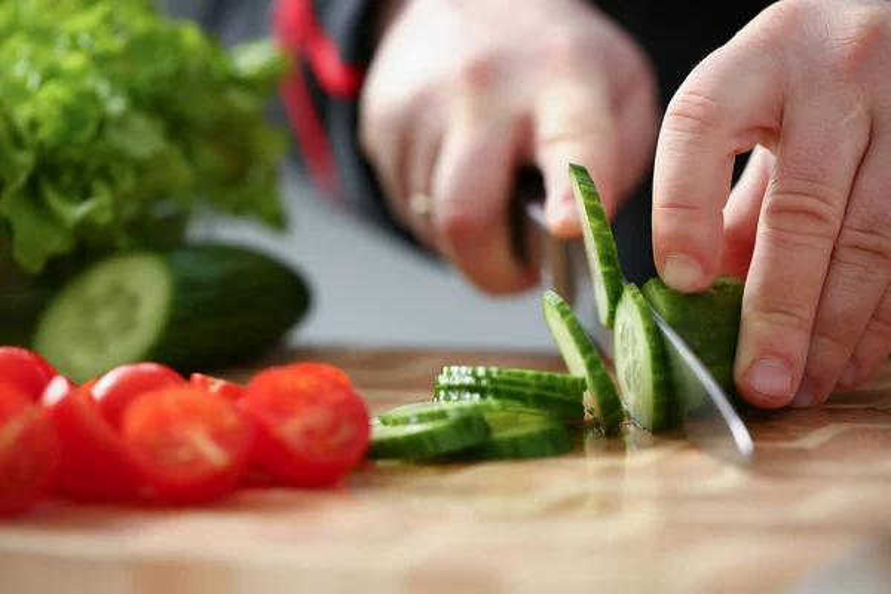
Query: The halved cherry tomato @ 187,444 and the green vegetable @ 171,311: which one is nearer to the camera?
Result: the halved cherry tomato
Query: The point at 299,104 and the point at 464,46: which one is nearer to the camera?
Result: the point at 464,46
Query: The point at 334,48 and the point at 758,121: which one is nearer to the camera?
Result: the point at 758,121
Query: Using depth, how far is the halved cherry tomato @ 187,444 from the green vegetable @ 171,311?
Result: roughly 10.9 inches
